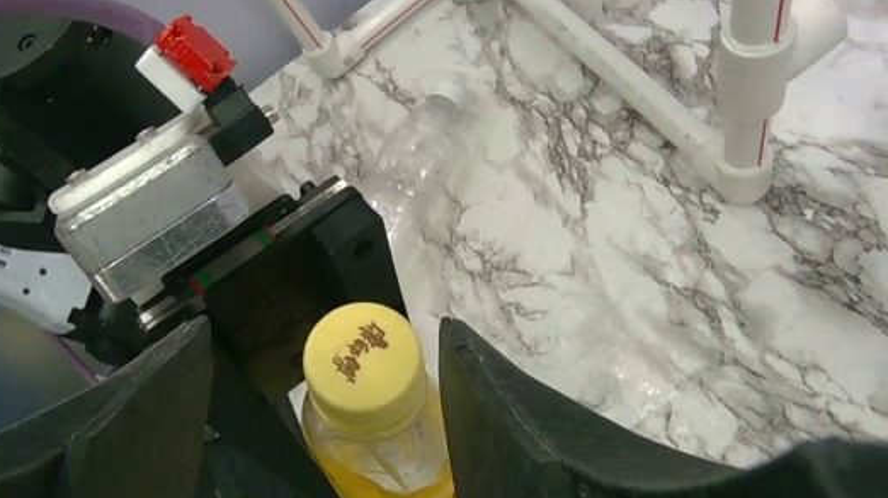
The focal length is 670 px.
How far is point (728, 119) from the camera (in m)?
0.389
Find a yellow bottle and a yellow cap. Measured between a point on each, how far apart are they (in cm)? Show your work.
Yellow bottle: pixel (371, 412), depth: about 16.1 cm
Yellow cap: pixel (364, 369), depth: about 16.7 cm
Offset in the image plane: about 0.9 cm
Depth offset = 16.7 - 16.1 = 0.6 cm
Total distance = sqrt(offset in the image plane^2 + depth offset^2) = sqrt(0.9^2 + 0.6^2) = 1.1 cm
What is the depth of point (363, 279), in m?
0.219
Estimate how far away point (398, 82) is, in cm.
67.1
